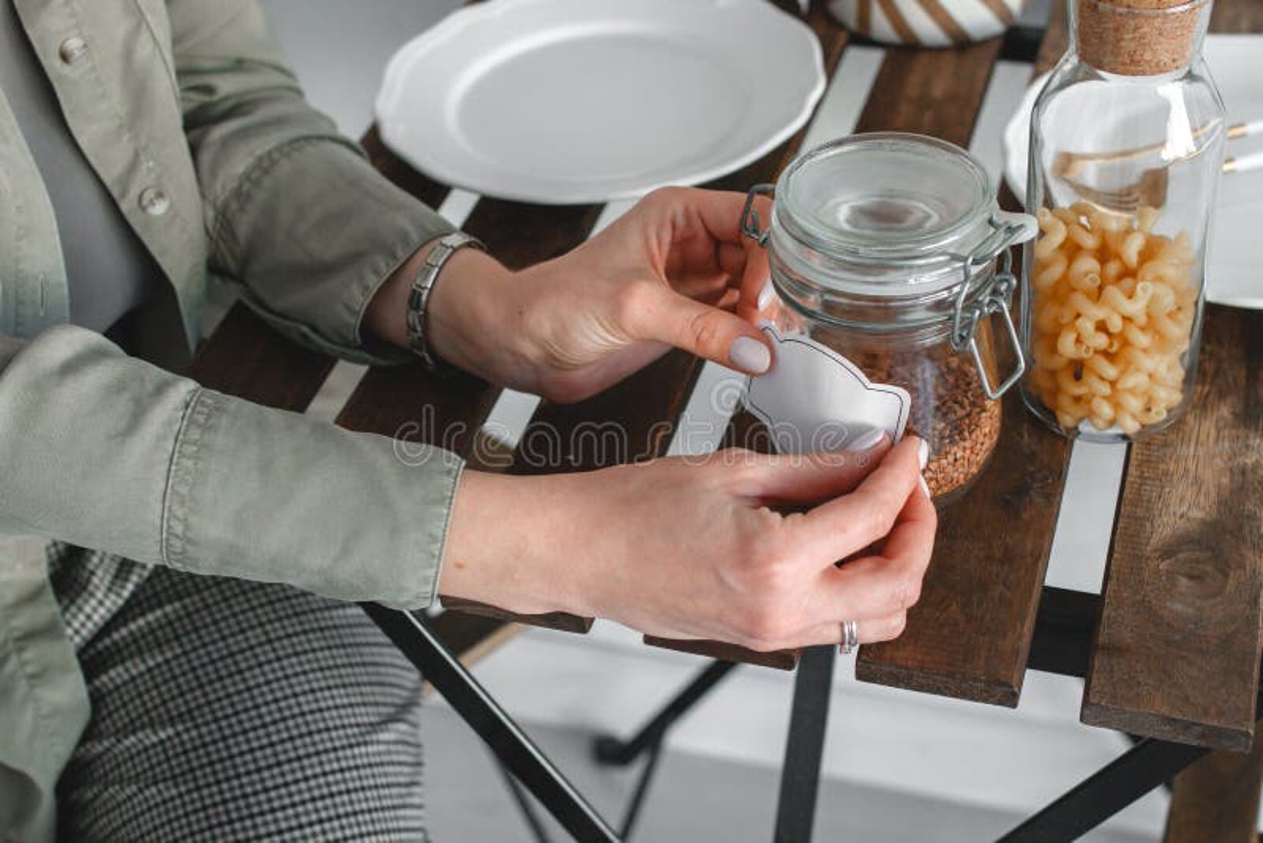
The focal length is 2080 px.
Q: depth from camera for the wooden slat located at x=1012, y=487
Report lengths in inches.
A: 33.3 in
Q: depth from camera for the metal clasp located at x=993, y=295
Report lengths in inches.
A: 31.3 in
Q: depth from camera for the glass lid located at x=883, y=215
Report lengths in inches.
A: 30.9 in
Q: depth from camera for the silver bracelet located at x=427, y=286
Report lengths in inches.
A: 36.9 in
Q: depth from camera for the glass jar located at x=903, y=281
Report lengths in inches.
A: 29.9 in
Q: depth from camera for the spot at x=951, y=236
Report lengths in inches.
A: 29.7 in
